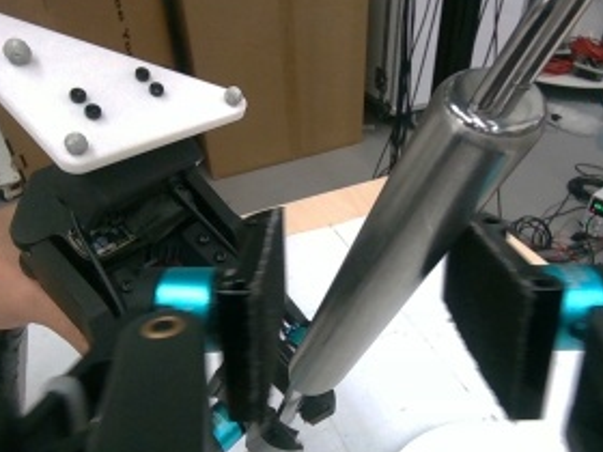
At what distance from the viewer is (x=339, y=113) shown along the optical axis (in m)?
2.10

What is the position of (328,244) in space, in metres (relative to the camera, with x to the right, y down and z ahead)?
(0.036, 0.024, 0.607)

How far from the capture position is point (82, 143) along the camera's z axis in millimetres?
124

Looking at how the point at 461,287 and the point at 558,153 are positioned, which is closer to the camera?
the point at 461,287

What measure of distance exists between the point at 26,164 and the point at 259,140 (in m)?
0.87

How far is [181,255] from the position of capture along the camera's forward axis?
0.622 feet

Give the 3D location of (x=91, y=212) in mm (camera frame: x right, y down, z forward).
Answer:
(-69, -5, 156)

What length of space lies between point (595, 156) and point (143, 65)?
8.071 ft

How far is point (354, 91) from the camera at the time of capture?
2.08m

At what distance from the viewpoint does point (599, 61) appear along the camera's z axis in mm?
2542

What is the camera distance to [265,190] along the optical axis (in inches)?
76.19

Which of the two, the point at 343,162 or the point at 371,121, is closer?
the point at 343,162

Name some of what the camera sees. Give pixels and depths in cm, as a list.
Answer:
- steel handle [412,229]: 8.4 cm

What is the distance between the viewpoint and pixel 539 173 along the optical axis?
203.9 cm

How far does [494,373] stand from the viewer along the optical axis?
83mm

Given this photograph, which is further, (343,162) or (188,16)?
(343,162)

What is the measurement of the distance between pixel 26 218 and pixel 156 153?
0.05 metres

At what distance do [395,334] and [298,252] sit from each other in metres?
0.17
